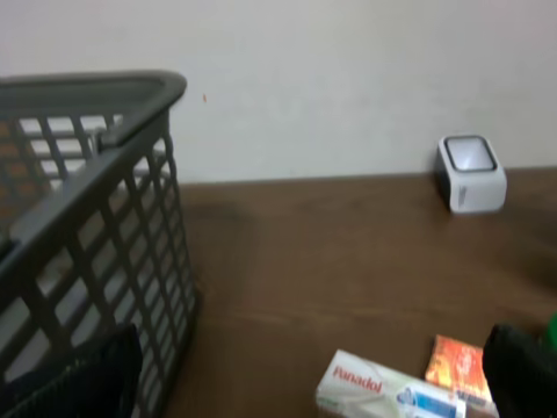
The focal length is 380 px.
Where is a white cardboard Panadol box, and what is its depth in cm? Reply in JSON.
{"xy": [363, 390], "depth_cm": 34.5}
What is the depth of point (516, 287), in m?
0.468
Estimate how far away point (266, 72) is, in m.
0.614
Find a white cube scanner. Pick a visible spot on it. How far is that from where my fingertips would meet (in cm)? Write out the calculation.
Where the fingertips would meet: at (307, 342), depth ≈ 9.5 cm
White cube scanner: at (469, 173), depth ≈ 57.3 cm
Ahead = object depth − fingertip depth = 57.3 − 9.5 = 47.8 cm
Right of the fingertips ≈ 24.1 cm
Down from the fingertips ≈ -8.8 cm
Straight-line distance = √(ahead² + right² + down²) = √(47.8² + 24.1² + (-8.8)²) = 54.3 cm
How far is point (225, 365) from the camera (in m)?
0.400
